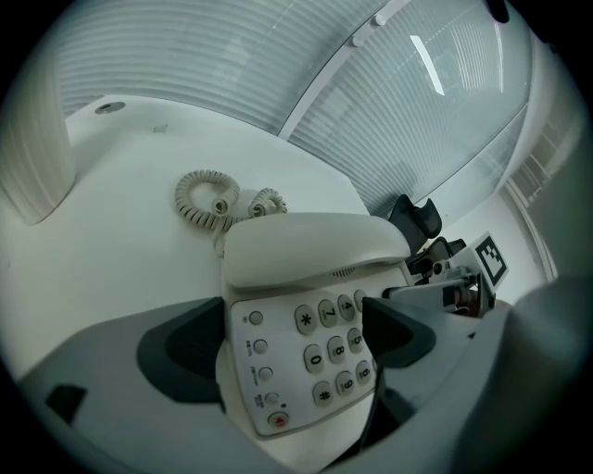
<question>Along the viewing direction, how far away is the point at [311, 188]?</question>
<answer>0.277 metres.</answer>
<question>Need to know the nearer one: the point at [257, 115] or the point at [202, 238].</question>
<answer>The point at [202, 238].</answer>
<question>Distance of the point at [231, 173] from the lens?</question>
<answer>0.175 metres.</answer>
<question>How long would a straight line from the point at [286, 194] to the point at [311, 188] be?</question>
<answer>0.078 metres.</answer>
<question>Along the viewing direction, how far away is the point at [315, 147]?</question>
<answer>0.407 metres.</answer>
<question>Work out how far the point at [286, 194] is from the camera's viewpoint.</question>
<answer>0.222 metres.</answer>
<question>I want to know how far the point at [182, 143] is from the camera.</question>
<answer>0.142 metres.</answer>
